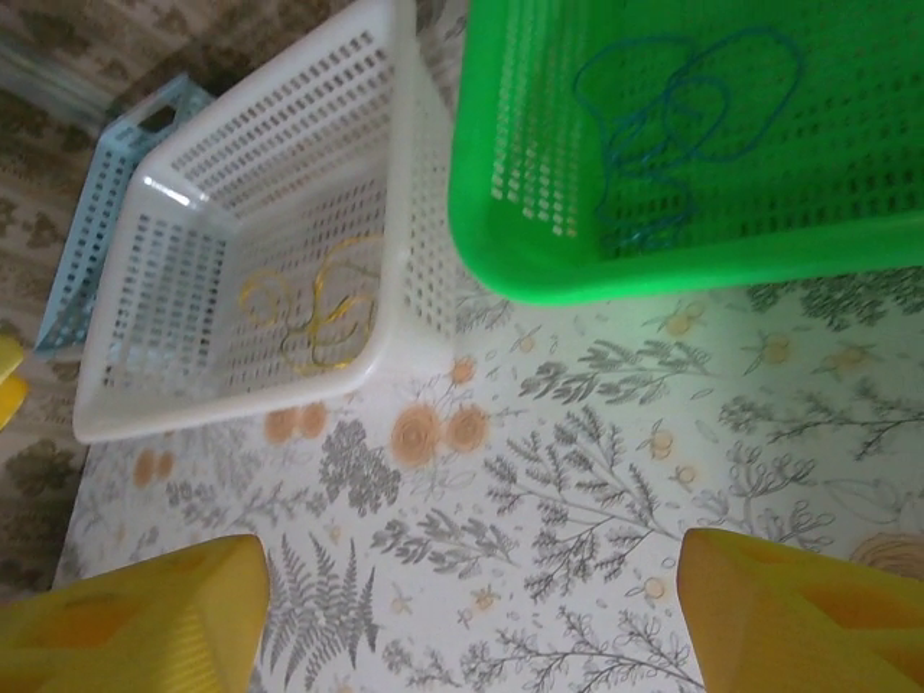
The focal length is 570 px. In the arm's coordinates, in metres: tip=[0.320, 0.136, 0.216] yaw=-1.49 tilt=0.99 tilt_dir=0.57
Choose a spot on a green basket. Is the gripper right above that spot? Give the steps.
Green basket: at (823, 198)
Going straight down, the gripper lands at: (739, 568)
Gap right in the picture ≈ 0.069 m
Gap up in the picture ≈ 0.160 m
Picture right, in the arm's axes = (cos(yaw), sin(yaw)) = (cos(-1.49), sin(-1.49)) = (0.081, -0.997)
Picture up, in the arm's axes = (-sin(yaw), cos(yaw)) = (0.997, 0.081)
Move = gap right · picture right + gap up · picture up = 0.069 · (0.081, -0.997) + 0.160 · (0.997, 0.081) = (0.165, -0.056) m
Goal = tip + move = (0.320, 0.136) + (0.165, -0.056) = (0.485, 0.080) m
Length of the move = √(0.165² + (-0.056)²) = 0.174 m
Lined up (within 0.02 m)? 0.174 ≥ 0.02, so no
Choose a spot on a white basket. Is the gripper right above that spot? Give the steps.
White basket: at (322, 152)
Going straight down, the gripper lands at: (739, 568)
Gap right in the picture ≈ -0.251 m
Gap up in the picture ≈ 0.326 m
Picture right, in the arm's axes = (cos(yaw), sin(yaw)) = (cos(-1.49), sin(-1.49)) = (0.081, -0.997)
Picture up, in the arm's axes = (-sin(yaw), cos(yaw)) = (0.997, 0.081)
Move = gap right · picture right + gap up · picture up = -0.251 · (0.081, -0.997) + 0.326 · (0.997, 0.081) = (0.305, 0.277) m
Goal = tip + move = (0.320, 0.136) + (0.305, 0.277) = (0.625, 0.413) m
Length of the move = √(0.305² + 0.277²) = 0.412 m
Lined up (within 0.02 m)? 0.412 ≥ 0.02, so no
